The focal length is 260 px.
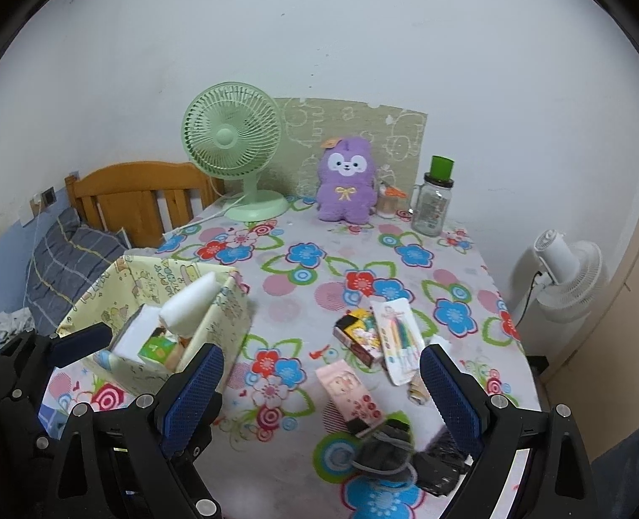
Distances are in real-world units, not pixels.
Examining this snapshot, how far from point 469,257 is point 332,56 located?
0.589 m

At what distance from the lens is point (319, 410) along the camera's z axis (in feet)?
0.795

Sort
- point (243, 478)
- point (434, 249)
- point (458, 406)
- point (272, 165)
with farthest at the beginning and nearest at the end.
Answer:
point (272, 165) > point (434, 249) > point (243, 478) > point (458, 406)

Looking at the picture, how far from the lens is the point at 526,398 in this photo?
230 millimetres

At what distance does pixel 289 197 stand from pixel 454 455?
27.35 inches

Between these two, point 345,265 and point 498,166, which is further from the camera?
point 498,166

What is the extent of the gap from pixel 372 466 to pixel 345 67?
0.749 m

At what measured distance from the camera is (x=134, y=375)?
0.162m

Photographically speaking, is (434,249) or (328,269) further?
(434,249)

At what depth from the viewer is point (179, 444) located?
0.057 metres

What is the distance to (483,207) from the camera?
0.643m

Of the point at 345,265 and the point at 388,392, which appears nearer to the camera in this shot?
the point at 388,392

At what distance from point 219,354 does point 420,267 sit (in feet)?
1.431

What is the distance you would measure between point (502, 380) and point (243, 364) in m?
0.348

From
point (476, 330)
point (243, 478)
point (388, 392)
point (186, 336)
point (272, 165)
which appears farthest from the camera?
point (272, 165)

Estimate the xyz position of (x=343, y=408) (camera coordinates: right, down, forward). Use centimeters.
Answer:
(2.5, 15.5, 23.8)

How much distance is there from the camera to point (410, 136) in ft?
1.932

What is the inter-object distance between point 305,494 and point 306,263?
1.201 ft

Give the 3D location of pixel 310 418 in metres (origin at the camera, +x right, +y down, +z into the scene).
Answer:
(-0.010, 0.166, 0.235)

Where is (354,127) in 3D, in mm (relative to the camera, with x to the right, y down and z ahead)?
(90, -342, 605)

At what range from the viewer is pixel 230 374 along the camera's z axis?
0.891ft

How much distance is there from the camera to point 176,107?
61.2 centimetres

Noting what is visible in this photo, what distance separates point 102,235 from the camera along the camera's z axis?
30.71 inches
